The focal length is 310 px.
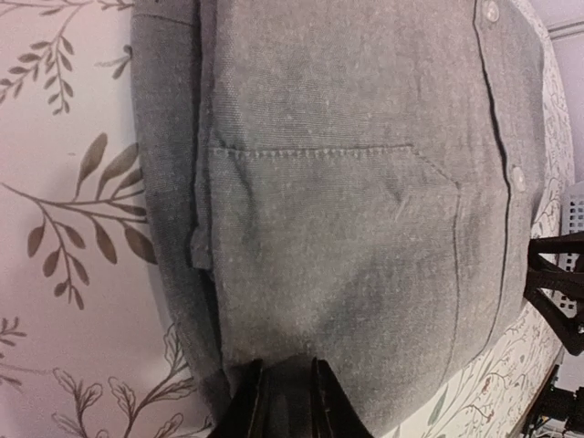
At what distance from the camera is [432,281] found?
12.3 centimetres

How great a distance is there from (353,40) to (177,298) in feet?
0.37

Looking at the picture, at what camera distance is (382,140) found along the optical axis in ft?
0.38

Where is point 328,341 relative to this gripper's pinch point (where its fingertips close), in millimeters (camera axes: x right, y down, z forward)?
(13, -8, 7)

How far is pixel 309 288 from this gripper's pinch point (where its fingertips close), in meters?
0.03

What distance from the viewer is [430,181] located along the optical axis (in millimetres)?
126

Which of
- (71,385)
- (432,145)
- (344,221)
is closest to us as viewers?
(71,385)

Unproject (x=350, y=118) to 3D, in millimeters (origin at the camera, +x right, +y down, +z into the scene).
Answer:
(22, -35, 108)

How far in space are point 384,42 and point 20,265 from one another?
154mm

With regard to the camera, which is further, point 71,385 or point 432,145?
point 432,145

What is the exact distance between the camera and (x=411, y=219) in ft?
0.39

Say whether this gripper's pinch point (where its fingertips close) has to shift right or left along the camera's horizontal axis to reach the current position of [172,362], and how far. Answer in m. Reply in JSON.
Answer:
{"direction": "left", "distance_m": 0.036}

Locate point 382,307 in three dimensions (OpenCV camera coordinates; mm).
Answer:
(36, 35, 111)

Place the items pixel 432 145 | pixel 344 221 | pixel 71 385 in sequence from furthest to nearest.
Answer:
pixel 432 145 > pixel 344 221 > pixel 71 385

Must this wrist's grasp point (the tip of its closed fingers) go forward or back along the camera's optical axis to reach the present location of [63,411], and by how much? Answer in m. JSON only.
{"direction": "back", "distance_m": 0.031}

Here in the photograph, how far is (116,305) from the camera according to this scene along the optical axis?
0.245 feet

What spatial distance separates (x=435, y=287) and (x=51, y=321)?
14.2 centimetres

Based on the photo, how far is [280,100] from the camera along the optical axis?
9.5 centimetres

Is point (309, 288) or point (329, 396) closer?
point (329, 396)

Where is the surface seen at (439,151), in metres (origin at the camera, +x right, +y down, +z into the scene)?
(0.070, -0.029, 0.131)

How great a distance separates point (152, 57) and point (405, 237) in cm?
11.0

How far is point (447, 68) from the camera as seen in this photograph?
0.14 meters

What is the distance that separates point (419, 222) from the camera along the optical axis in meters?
0.12

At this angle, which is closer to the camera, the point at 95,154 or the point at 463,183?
the point at 95,154

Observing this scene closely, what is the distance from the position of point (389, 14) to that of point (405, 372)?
0.531 ft

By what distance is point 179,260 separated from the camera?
83 mm

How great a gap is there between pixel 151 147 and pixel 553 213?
0.45 metres
